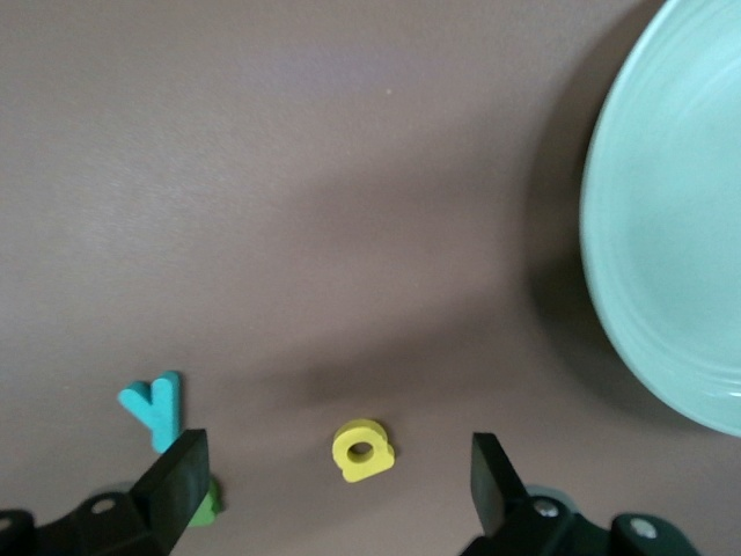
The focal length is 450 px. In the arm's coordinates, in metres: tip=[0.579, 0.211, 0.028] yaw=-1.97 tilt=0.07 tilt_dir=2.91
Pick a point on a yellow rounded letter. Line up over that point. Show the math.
Yellow rounded letter: at (362, 448)
Going straight down, the gripper lands at: (347, 400)
Gap right in the picture ≈ 0.007 m
Gap up in the picture ≈ -0.023 m
Picture right, in the arm's axes = (cos(yaw), sin(yaw)) = (cos(-1.97), sin(-1.97)) = (-0.389, -0.921)
Picture up, in the arm's axes = (-sin(yaw), cos(yaw)) = (0.921, -0.389)
Move = gap right · picture right + gap up · picture up = 0.007 · (-0.389, -0.921) + (-0.023) · (0.921, -0.389) = (-0.024, 0.002) m
New position = tip + move = (0.579, 0.211) + (-0.024, 0.002) = (0.555, 0.213) m
Distance to move = √((-0.024)² + 0.002²) = 0.024 m
Already lined up (within 0.02 m)? 0.024 ≥ 0.02, so no
